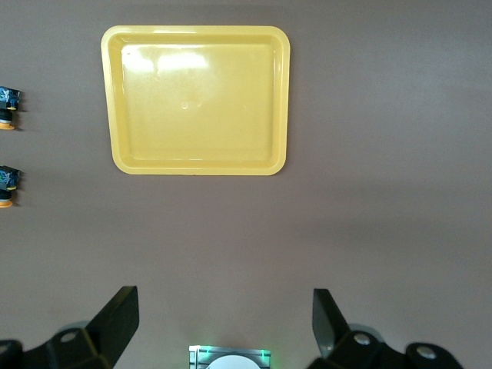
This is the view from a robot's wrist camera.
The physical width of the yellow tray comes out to 33 centimetres.
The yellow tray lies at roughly 56 centimetres from the camera.
